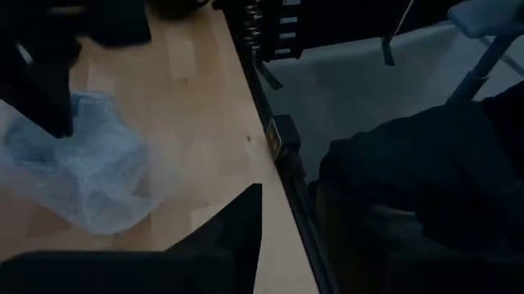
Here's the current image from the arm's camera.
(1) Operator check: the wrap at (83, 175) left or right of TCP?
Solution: left
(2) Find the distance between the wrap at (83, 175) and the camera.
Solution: roughly 23.2 cm
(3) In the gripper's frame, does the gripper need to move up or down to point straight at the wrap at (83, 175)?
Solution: down
